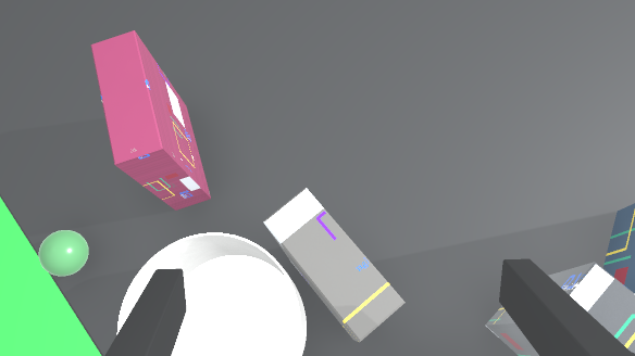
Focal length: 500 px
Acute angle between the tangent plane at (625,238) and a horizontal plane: 90 deg
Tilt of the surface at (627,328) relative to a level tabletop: 0 deg
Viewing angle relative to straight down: 17 deg
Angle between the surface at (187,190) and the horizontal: 90 deg
